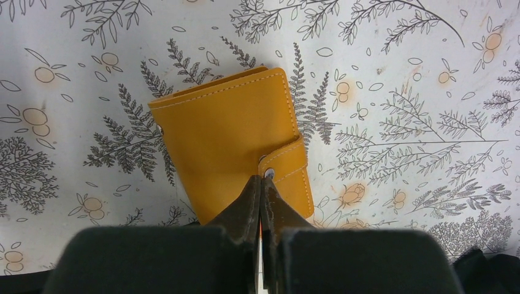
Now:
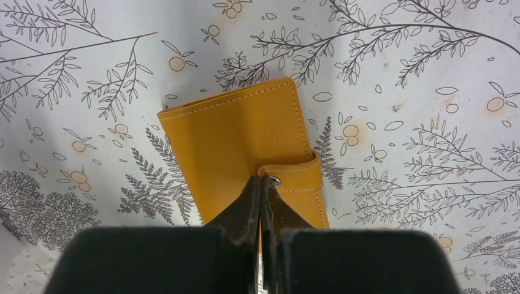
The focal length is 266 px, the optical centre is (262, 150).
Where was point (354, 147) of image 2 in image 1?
[344, 104]
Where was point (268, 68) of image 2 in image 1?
[282, 16]
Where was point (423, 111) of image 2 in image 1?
[398, 77]
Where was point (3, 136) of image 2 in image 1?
out of view
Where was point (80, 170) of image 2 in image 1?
[39, 107]
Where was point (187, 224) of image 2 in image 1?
[170, 181]
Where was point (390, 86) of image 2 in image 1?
[377, 50]
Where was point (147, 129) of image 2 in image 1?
[143, 63]
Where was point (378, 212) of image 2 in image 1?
[355, 168]
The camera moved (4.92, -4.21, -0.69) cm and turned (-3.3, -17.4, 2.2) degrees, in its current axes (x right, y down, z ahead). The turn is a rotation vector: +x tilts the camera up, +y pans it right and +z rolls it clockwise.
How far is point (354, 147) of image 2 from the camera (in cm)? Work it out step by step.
Same point in image 1: (344, 104)
Lens distortion: small
Corrected for the turn = (344, 104) rotated by (3.3, 17.4, -2.2) degrees = (444, 74)
Shift in x = 444 - 354 = 90 px
Pixels from centre = 444 - 262 = 182 px
Depth = (focal length × move right - pixels from centre × move ahead) / shift = (266 × 4.92 - 182 × (-0.69)) / 90 = (1308.72 - (-125.58)) / 90 = 1434.3 / 90 = 15.9 cm
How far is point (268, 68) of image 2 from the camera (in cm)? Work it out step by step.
Same point in image 1: (282, 16)
Lens distortion: small
Corrected for the turn = (282, 16) rotated by (3.3, 17.4, -2.2) degrees = (364, -17)
Shift in x = 364 - 268 = 96 px
Pixels from centre = 364 - 262 = 102 px
Depth = (focal length × move right - pixels from centre × move ahead) / shift = (266 × 4.92 - 102 × (-0.69)) / 96 = (1308.72 - (-70.38)) / 96 = 1379.1 / 96 = 14.4 cm
